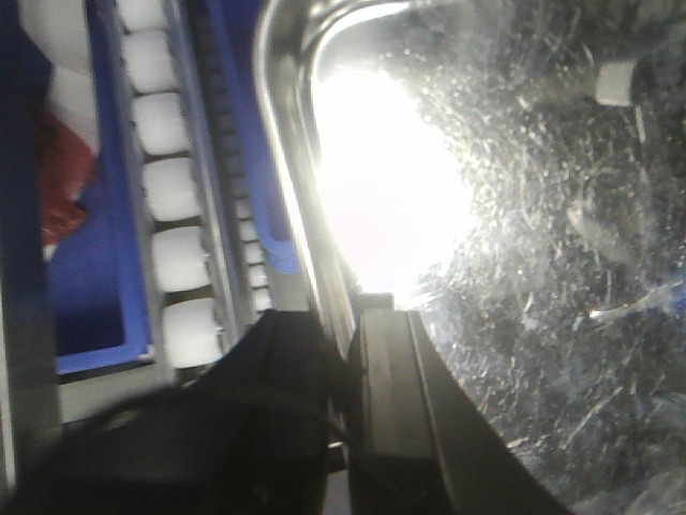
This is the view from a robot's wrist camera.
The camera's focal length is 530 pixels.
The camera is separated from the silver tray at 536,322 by 17.5 cm.
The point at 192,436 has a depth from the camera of 6.6 cm.
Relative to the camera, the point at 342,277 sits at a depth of 12.7 cm.
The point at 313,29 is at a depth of 15.1 cm.
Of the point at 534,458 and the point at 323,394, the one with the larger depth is the point at 534,458.
